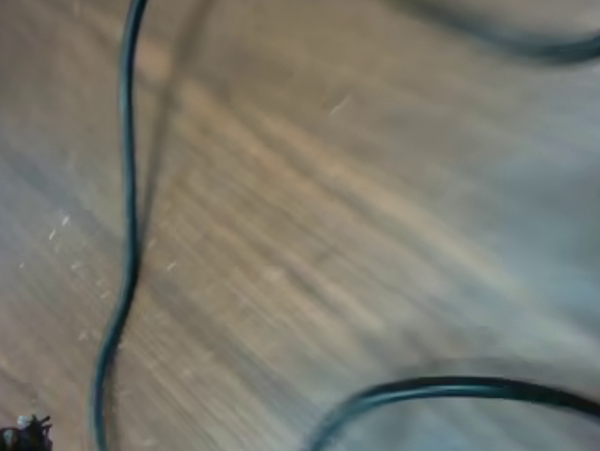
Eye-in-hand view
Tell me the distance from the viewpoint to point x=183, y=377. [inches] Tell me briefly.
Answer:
The depth of point x=183, y=377 is 8.3 in.
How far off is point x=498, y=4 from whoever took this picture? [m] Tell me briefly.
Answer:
The z-distance from the camera to point x=498, y=4 is 0.148 m.
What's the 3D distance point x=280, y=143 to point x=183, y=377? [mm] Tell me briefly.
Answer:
The 3D distance between point x=280, y=143 and point x=183, y=377 comes to 94 mm.
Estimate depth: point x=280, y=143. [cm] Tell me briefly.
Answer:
Relative to the camera, point x=280, y=143 sits at a depth of 18.7 cm.
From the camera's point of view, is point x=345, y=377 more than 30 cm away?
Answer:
nope
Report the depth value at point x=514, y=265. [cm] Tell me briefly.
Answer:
From the viewpoint of this photo, point x=514, y=265 is 14.5 cm away.
